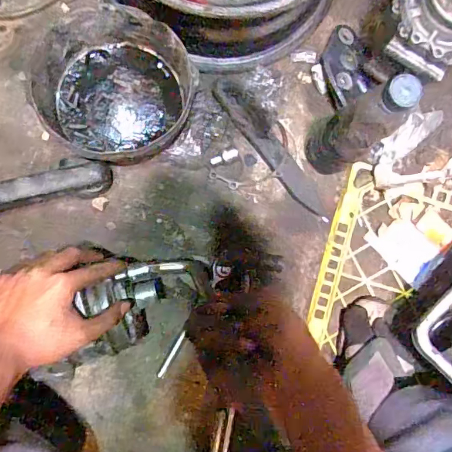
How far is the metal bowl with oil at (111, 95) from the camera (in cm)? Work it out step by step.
Endpoints: (28, 85), (196, 85)
Actual size ≈ 21.9 cm
Apparent size = 196 - 28 = 168 px
Focal length ≈ 440 px
Depth = focal length * actual size / apparent size = 440 * 21.9 / 168 = 57.4 cm
